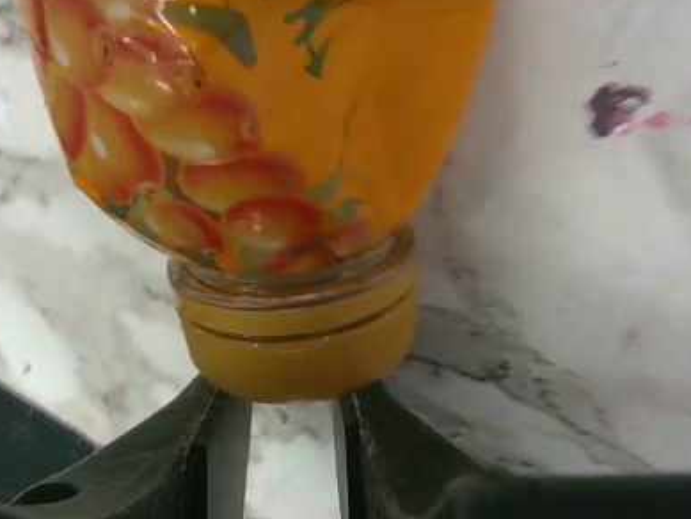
pixel (235, 505) distance from lens: 13 cm.
distance between pixel (215, 242) and pixel (487, 295): 6 cm.
pixel (235, 496) depth from viewpoint: 13 cm.
nearest pick (pixel (487, 295), pixel (345, 265)): Pixel (345, 265).
pixel (478, 217) z distance from camera: 13 cm.
pixel (68, 34) distance from pixel (345, 265): 5 cm.
pixel (235, 496) / pixel (478, 217) distance: 7 cm.
